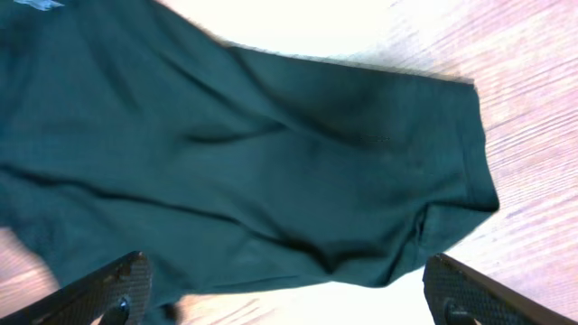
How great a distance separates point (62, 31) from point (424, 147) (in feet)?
1.18

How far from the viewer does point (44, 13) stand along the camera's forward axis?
274 mm

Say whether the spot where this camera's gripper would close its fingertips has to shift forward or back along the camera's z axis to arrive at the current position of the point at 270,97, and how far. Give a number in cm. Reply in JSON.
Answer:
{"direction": "forward", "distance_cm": 18.0}

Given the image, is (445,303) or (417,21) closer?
(445,303)

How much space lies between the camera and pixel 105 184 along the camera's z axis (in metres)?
0.33

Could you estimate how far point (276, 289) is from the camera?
0.35 m

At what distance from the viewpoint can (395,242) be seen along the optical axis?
12.23 inches

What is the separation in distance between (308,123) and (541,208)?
0.24 meters

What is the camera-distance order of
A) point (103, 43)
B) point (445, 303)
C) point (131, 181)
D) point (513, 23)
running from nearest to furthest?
point (445, 303) → point (513, 23) → point (103, 43) → point (131, 181)

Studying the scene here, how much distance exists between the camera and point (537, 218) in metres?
0.28

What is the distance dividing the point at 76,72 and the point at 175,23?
0.386 ft

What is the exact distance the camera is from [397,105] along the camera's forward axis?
0.865 feet

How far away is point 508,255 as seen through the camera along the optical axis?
0.30m

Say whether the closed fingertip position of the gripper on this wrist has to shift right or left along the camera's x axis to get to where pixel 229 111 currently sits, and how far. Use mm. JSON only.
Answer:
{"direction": "left", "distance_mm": 54}

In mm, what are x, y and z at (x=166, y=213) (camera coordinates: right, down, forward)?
(-136, 59, 332)

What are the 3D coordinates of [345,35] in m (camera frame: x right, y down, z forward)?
(0.051, -0.108, 0.250)

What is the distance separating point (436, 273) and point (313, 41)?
0.714 ft

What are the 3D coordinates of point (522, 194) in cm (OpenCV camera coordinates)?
(22.6, 3.2, 27.8)

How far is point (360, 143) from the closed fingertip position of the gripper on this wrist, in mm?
205

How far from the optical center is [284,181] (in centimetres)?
30.2

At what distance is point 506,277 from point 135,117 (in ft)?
1.39

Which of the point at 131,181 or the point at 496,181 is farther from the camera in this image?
the point at 131,181

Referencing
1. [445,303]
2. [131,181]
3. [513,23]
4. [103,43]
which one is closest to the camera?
[445,303]

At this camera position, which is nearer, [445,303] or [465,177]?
[445,303]

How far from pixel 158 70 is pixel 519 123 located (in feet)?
1.09

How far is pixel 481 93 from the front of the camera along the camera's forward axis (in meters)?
0.25

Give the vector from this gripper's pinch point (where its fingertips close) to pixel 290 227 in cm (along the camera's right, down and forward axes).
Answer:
(0.5, 3.7, 22.5)
